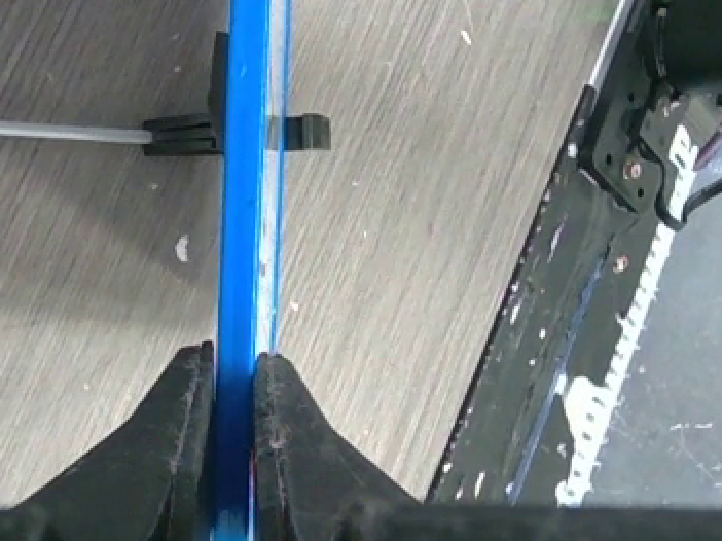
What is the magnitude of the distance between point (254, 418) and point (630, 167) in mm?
460

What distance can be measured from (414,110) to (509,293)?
0.393 feet

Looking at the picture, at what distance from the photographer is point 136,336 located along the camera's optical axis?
32.7 cm

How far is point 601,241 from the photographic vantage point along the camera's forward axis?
53.3cm

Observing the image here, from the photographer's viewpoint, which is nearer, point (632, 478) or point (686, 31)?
point (686, 31)

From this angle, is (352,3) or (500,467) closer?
(352,3)

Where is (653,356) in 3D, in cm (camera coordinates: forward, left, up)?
(58.8, -18.1, -5.4)

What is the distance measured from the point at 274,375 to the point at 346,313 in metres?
0.277

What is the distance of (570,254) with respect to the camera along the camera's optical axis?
0.513m

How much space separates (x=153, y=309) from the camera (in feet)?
1.085

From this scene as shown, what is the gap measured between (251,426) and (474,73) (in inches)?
14.30

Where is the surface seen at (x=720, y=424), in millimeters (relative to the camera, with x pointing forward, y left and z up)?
(663, -250, -109)

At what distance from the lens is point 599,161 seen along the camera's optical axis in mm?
510

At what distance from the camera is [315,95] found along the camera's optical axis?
1.229 feet

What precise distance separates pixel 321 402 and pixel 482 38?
194mm

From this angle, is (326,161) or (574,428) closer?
(326,161)

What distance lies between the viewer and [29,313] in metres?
0.296

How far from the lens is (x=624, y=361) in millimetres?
563

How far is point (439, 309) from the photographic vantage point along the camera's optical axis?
0.445 m

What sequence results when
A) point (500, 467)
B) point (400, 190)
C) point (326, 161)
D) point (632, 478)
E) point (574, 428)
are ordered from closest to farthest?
point (326, 161) < point (400, 190) < point (500, 467) < point (574, 428) < point (632, 478)

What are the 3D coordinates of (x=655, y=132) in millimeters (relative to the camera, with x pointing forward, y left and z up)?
(544, -170, 81)

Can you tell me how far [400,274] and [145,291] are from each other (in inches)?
5.42

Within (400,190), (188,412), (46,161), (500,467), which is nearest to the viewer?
(188,412)
